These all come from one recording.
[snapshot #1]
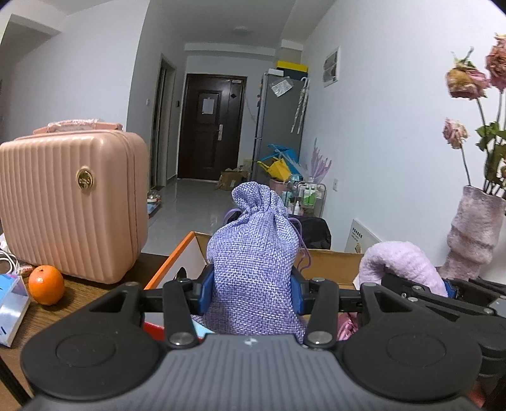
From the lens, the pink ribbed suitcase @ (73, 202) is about 26 cm away.
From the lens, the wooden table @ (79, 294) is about 28 cm away.
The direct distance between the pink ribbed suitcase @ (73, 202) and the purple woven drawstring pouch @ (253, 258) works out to 28 cm.
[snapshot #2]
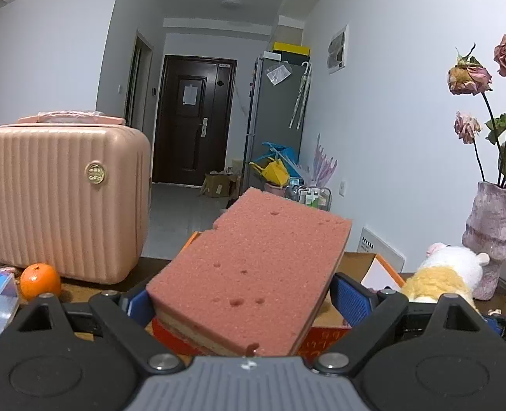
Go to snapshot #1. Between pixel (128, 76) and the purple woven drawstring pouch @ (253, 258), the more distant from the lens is pixel (128, 76).
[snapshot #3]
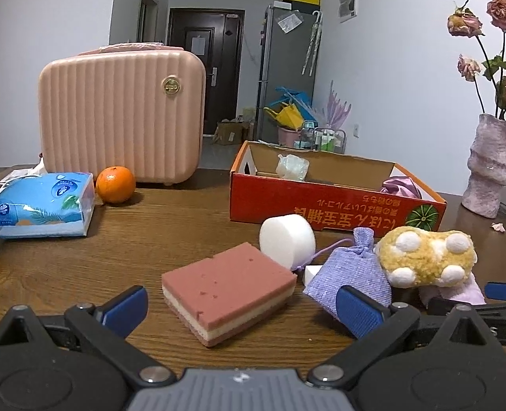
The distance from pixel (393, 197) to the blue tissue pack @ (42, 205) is 46 cm.
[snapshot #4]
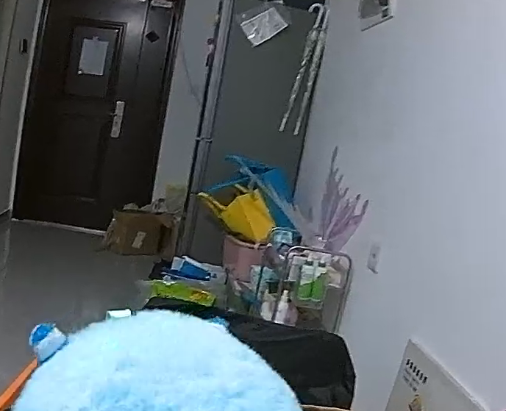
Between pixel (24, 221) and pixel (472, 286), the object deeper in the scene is pixel (24, 221).
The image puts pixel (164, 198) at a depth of 461 cm.
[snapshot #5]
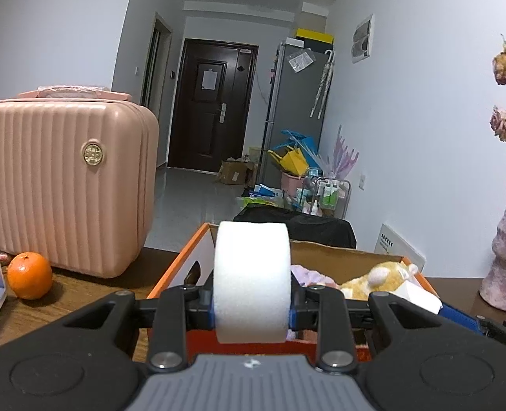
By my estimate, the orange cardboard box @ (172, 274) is 29 cm from the camera.
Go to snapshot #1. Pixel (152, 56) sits 231 cm from the camera.
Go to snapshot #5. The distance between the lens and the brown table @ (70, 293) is 31 cm.
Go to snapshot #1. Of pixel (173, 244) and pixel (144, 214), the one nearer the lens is pixel (144, 214).
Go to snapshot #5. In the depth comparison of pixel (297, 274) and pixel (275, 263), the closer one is pixel (275, 263).
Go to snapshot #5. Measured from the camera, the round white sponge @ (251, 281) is 11 cm away.
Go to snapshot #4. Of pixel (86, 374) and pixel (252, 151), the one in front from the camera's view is pixel (86, 374).
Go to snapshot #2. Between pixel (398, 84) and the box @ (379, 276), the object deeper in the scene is pixel (398, 84).
